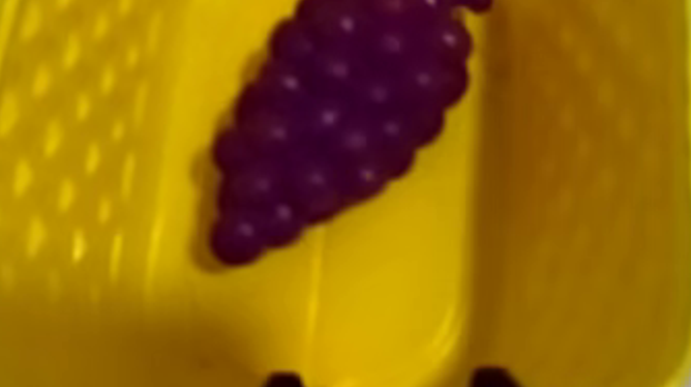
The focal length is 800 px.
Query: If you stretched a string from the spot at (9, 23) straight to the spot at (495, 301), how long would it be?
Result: Close to 18.6 cm.
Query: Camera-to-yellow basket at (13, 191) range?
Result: About 22.4 cm.
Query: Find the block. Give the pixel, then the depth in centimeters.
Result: This photo doesn't show any block.
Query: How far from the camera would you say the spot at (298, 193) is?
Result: It's 26.0 cm away.
